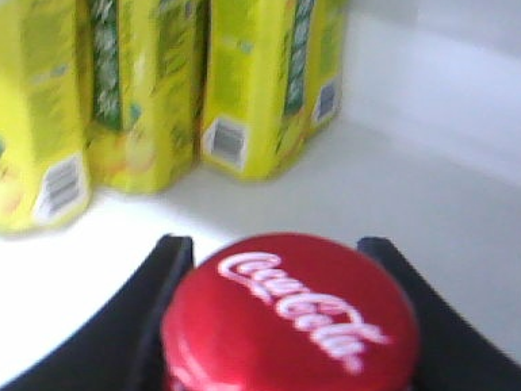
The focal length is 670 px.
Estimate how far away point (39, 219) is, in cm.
35.4
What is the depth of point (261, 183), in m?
0.431
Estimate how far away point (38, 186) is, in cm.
34.6
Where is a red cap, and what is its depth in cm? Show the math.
Position in the image: (291, 334)
Opposite edges: (164, 349), (418, 349)
Apparent size = 418 - 164 = 254 px
Actual size ~ 2.9 cm
Depth = focal length * actual size / apparent size = 670 * 2.9 / 254 = 7.6 cm
